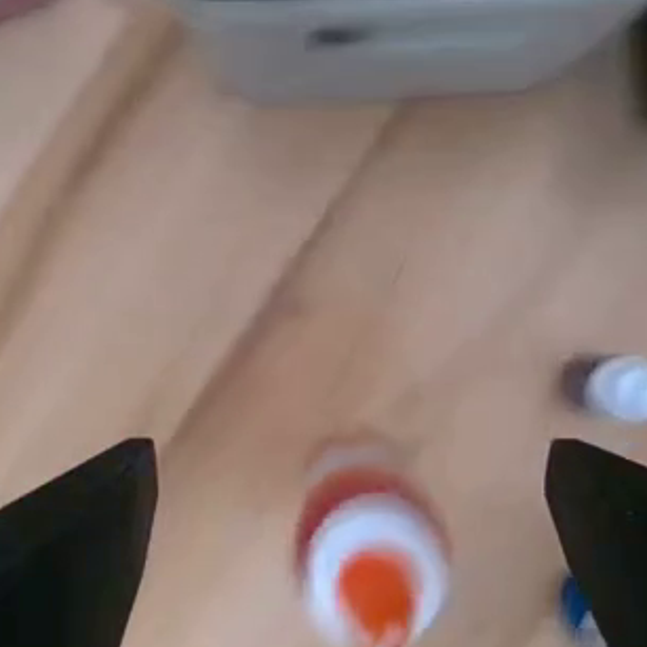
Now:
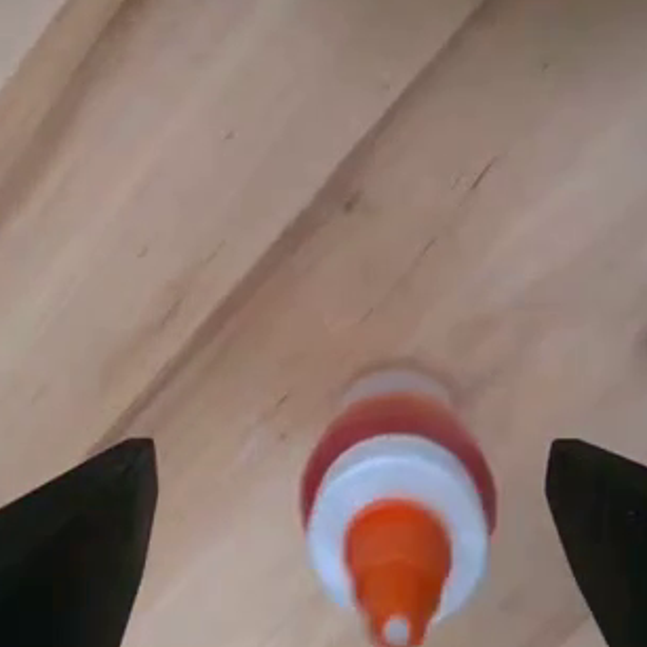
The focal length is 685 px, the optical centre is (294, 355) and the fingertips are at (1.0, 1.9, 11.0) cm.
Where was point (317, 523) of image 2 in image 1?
[312, 576]
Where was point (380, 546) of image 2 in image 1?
[366, 587]
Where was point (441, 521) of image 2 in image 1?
[411, 561]
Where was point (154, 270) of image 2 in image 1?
[130, 383]
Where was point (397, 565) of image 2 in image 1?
[380, 602]
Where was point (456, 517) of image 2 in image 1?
[422, 557]
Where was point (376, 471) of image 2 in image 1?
[357, 524]
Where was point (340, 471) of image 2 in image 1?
[327, 529]
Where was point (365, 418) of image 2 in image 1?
[342, 482]
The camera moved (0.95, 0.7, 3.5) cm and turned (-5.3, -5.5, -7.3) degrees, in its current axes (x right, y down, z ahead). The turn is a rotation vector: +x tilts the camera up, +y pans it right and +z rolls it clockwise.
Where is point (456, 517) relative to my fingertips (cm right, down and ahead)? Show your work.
In image 1: (422, 557)
Lens distortion: small
Corrected for the turn = (422, 557) rotated by (5.3, 5.5, 7.3) degrees = (465, 512)
Parallax in x = 465 − 456 = 9 px, too small to triangulate
Depth ≈ 10.4 cm
Right of the camera = (x − centre x) × depth / focal length = (456 − 294) × 10.4 / 685 = 2.5 cm
Down from the camera = (y − centre y) × depth / focal length = (517 − 355) × 10.4 / 685 = 2.5 cm
From the fingertips = (right, down, depth) − fingertips = (2.5, 2.5, 10.4) − (1.0, 1.9, 11.0) = (1.5, 0.6, -0.6) cm
If I closed now, would that point be between the fingertips? yes
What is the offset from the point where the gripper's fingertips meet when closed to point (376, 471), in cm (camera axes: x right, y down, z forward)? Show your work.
In image 1: (357, 524)
Lens distortion: small
Corrected for the turn = (357, 524) rotated by (5.3, 5.5, 7.3) degrees = (404, 471)
Parallax in x = 404 − 376 = 28 px
Pixels from centre = 404 − 294 = 110 px
Depth = (focal length × move right − pixels from centre × move ahead) / parallax = (685 × 0.95 − 110 × 3.5) / 28 = (650.75 − 385) / 28 = 265.75 / 28 = 9.5 cm
Right of the camera = (x − centre x) × depth / focal length = (376 − 294) × 9.5 / 685 = 1.1 cm
Down from the camera = (y − centre y) × depth / focal length = (471 − 355) × 9.5 / 685 = 1.6 cm
From the fingertips = (right, down, depth) − fingertips = (1.1, 1.6, 9.5) − (1.0, 1.9, 11.0) = (0.1, -0.3, -1.5) cm
If I closed now, would that point be between the fingertips? yes
